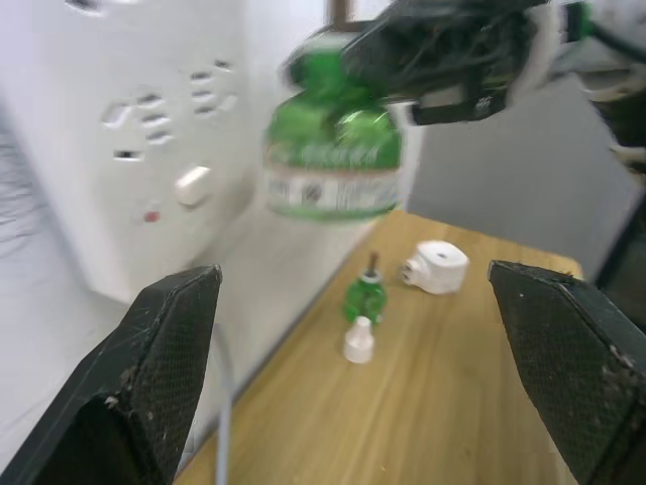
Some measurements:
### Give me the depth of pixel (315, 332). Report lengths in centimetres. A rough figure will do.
Close to 40 centimetres.

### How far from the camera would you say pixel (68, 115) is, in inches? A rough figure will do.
Pixel (68, 115) sits about 4 inches away.

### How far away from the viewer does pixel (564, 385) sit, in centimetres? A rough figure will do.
It's about 7 centimetres away.

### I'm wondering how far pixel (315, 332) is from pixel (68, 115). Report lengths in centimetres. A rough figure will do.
That's roughly 33 centimetres.

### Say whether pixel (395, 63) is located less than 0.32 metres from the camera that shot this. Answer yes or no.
Yes

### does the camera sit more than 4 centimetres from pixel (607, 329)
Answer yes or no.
Yes

